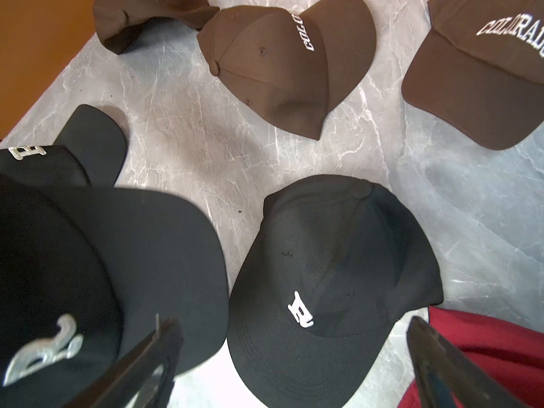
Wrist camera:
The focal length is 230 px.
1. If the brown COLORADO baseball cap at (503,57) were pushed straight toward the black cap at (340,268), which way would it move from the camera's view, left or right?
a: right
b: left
b
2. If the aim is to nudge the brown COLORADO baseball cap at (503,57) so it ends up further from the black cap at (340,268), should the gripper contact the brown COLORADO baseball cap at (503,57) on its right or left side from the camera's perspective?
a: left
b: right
a
